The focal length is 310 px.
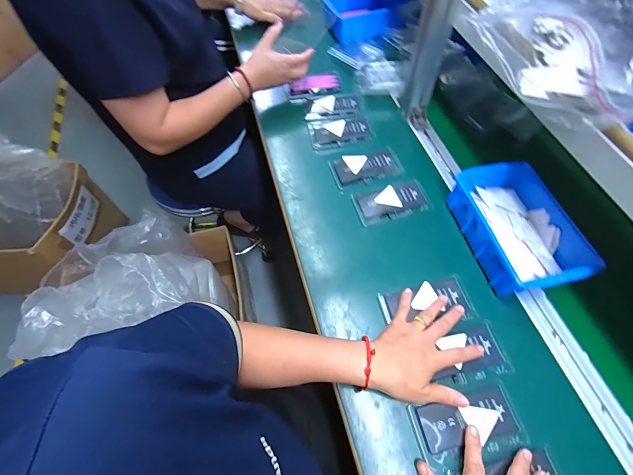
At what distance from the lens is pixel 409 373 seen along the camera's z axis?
377 millimetres

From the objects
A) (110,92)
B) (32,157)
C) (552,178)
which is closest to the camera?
(110,92)

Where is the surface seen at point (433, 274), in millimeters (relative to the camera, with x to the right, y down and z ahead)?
(179, 57, 481)

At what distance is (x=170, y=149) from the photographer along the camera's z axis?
24.64 inches

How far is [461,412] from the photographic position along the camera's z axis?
39.0 centimetres

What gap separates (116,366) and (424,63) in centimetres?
62.5

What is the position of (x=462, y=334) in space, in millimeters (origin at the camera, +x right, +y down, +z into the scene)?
(201, 133, 432)

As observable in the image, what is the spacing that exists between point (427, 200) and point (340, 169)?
6.52 inches

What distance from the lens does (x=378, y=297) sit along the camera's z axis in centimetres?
47.4

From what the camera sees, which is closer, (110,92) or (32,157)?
(110,92)

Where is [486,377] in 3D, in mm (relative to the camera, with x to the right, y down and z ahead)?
(221, 182, 409)

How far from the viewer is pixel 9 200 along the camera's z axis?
3.488 ft

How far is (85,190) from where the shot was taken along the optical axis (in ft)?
3.622

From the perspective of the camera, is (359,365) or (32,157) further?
(32,157)

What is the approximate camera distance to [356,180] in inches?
22.72

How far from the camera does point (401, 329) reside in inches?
16.41

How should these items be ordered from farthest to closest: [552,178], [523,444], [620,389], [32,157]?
[32,157], [552,178], [620,389], [523,444]

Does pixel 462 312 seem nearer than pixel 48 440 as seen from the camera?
No

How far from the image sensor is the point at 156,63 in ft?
1.778

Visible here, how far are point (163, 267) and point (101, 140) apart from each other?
1538 mm

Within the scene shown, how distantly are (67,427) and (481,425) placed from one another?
41.6cm

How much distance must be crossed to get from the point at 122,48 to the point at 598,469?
34.01 inches

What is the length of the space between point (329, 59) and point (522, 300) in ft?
2.144
